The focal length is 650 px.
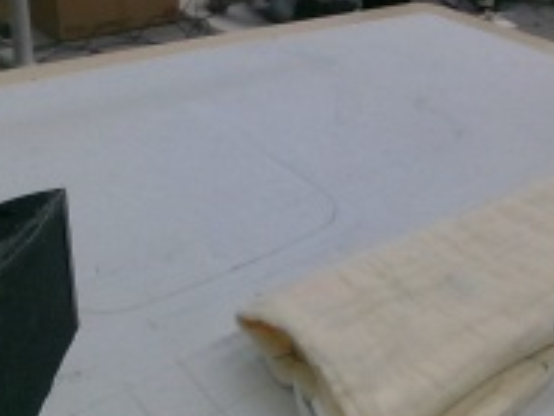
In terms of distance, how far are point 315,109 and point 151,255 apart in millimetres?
182

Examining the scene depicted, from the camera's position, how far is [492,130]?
41.2 cm

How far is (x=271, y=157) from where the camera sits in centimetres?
35.5

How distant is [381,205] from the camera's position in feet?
1.059

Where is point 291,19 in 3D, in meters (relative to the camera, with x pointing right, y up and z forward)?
(0.058, 0.755, 2.590)

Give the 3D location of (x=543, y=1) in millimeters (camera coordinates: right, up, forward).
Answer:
(1448, 1127, 3559)

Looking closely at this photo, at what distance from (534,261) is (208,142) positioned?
0.184 metres

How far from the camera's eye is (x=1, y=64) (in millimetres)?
2051

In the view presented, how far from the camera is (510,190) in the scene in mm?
349

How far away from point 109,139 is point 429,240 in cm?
18.6

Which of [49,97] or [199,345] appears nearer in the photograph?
[199,345]

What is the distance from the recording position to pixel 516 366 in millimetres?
229

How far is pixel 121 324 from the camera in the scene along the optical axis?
0.237m

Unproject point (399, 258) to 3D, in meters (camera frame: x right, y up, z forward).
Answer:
(0.047, -0.020, 0.254)

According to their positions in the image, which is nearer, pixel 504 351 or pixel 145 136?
pixel 504 351

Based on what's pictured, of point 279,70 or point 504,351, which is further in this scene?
point 279,70

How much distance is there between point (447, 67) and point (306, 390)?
369 mm

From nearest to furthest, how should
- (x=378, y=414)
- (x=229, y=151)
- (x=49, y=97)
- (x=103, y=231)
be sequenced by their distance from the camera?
(x=378, y=414) → (x=103, y=231) → (x=229, y=151) → (x=49, y=97)

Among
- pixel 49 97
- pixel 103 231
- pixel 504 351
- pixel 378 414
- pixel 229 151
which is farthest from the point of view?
pixel 49 97

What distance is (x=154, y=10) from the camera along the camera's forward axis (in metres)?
2.537

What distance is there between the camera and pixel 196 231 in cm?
29.1

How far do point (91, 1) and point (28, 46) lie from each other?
50.5 centimetres
